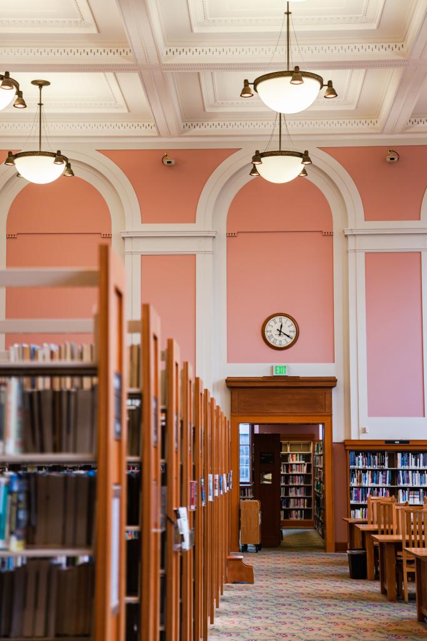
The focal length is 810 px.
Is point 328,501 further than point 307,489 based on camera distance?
No

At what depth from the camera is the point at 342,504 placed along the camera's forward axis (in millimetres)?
13320

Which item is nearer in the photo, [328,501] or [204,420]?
[204,420]

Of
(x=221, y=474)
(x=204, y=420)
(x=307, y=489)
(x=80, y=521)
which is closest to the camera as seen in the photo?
(x=80, y=521)

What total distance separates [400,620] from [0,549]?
5.53 meters

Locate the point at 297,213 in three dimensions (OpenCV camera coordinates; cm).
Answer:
(147, -187, 1410)

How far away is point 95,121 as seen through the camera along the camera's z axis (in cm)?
1394

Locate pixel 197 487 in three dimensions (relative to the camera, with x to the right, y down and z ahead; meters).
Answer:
(-0.13, 1.32, 6.39)

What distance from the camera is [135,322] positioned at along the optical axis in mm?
4707

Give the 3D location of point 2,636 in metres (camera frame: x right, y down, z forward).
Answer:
(-0.92, 1.38, 3.52)

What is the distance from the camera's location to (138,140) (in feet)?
46.2

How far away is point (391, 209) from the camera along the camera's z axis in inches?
546

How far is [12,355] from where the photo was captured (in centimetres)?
489

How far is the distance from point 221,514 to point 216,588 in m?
1.27

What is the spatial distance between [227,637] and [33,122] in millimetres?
9790

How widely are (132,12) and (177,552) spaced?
7.00m

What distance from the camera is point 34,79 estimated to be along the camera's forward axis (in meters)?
12.5

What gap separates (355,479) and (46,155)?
7039 millimetres

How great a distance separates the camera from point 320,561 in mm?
12148

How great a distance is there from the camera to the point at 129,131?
14.0 metres

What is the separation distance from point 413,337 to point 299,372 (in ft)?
6.57

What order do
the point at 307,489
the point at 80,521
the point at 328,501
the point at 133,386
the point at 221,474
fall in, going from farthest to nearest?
1. the point at 307,489
2. the point at 328,501
3. the point at 221,474
4. the point at 133,386
5. the point at 80,521

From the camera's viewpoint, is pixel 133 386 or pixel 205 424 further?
pixel 205 424
